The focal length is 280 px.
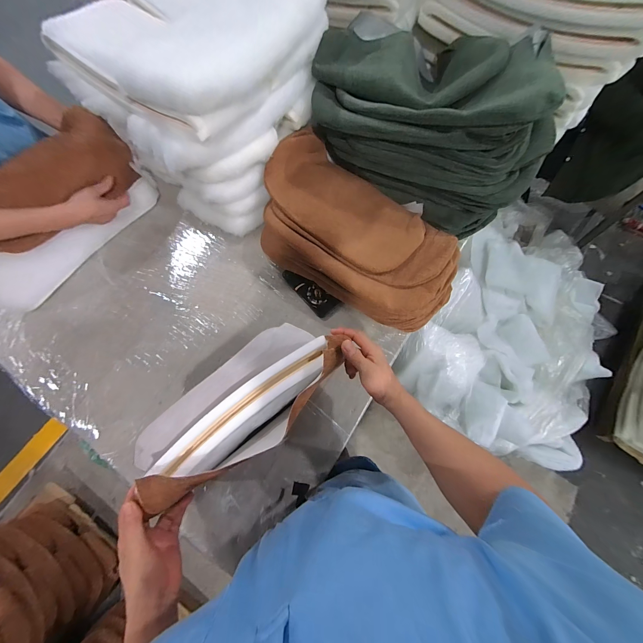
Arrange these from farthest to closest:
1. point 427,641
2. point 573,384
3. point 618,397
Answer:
1. point 618,397
2. point 573,384
3. point 427,641

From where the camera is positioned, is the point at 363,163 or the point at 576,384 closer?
the point at 363,163

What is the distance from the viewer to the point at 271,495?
1.925 feet

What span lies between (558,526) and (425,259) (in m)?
0.500

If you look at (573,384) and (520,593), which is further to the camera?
(573,384)

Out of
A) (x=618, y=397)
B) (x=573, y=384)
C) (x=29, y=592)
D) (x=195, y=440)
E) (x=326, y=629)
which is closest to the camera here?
(x=326, y=629)

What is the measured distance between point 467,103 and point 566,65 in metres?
0.239

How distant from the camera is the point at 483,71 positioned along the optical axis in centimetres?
55.4

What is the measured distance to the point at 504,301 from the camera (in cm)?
108.1

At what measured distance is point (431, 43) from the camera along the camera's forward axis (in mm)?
698

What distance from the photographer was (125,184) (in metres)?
0.725

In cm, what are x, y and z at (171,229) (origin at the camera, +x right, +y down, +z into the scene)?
(-43.8, -26.8, 81.0)

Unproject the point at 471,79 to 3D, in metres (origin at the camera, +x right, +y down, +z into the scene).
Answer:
(0.302, -0.488, 0.560)

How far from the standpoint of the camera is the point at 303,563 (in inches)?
10.11

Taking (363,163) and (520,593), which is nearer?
(520,593)

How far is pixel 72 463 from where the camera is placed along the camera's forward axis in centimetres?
130.8

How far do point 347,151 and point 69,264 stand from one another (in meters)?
0.775

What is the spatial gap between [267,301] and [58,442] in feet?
4.789

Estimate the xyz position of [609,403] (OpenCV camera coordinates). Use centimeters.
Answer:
(132.4, 37.9, 127.5)

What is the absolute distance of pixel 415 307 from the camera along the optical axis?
1.976ft

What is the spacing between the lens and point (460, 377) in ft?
3.198

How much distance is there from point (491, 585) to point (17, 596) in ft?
4.534

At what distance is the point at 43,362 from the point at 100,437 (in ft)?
0.825
